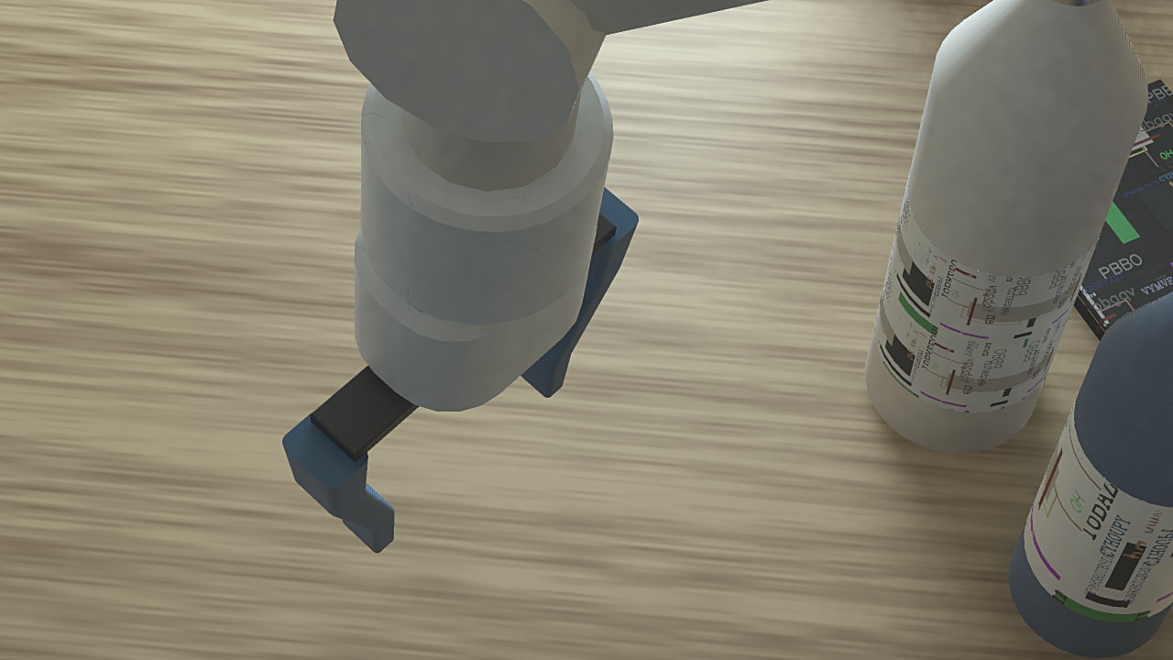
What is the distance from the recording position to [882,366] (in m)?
0.973

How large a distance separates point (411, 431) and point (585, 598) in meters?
0.126

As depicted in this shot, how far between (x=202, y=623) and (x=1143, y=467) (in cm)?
43.7

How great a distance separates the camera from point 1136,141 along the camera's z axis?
107.8 centimetres

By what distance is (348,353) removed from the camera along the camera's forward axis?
1019mm

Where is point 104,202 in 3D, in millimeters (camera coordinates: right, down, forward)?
(-260, -69, 1071)

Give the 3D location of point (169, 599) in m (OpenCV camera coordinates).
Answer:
(-0.198, 0.128, 0.943)

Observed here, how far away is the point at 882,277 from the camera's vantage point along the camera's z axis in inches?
41.17

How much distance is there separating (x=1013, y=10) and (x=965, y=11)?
37.8 cm

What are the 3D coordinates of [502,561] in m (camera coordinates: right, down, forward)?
(-0.040, 0.111, 0.955)

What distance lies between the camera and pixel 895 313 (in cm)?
93.3

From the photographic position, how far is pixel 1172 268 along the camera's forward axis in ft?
3.388

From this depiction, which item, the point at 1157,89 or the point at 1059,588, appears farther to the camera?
the point at 1157,89

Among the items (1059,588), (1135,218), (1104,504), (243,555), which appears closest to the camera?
(1104,504)

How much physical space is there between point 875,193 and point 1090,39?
1.024ft

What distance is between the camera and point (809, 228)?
1.063m

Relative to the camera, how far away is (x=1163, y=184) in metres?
1.062

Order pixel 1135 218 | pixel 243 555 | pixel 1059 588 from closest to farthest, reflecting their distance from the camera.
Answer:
pixel 1059 588, pixel 243 555, pixel 1135 218

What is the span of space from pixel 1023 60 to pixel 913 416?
0.247 meters

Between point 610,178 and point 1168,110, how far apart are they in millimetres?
309

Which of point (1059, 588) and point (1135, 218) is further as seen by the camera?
point (1135, 218)

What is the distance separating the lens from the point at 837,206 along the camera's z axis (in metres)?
1.071
